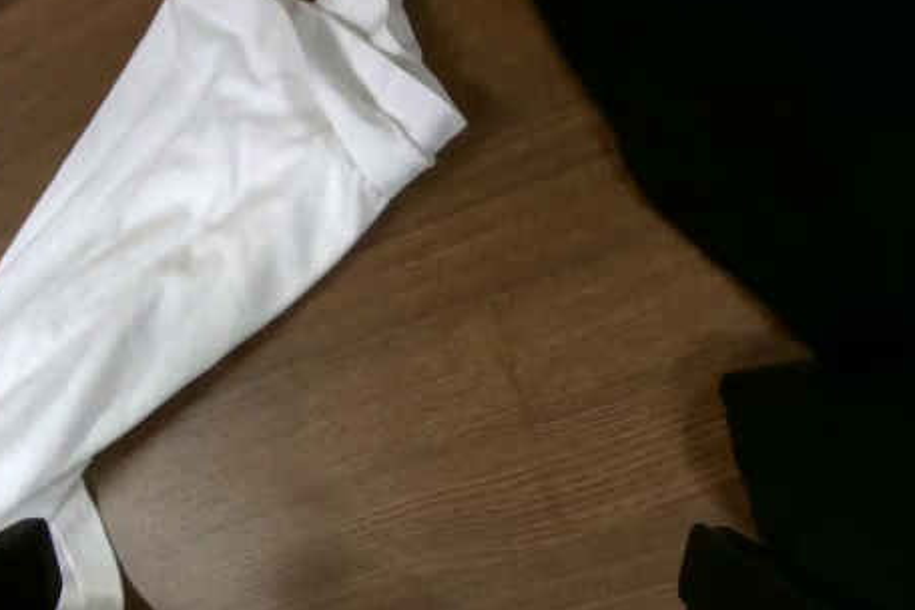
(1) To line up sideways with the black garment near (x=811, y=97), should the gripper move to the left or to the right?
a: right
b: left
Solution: a
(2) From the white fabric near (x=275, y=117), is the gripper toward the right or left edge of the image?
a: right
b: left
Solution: a
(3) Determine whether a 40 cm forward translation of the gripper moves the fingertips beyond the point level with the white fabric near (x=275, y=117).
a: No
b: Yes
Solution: b
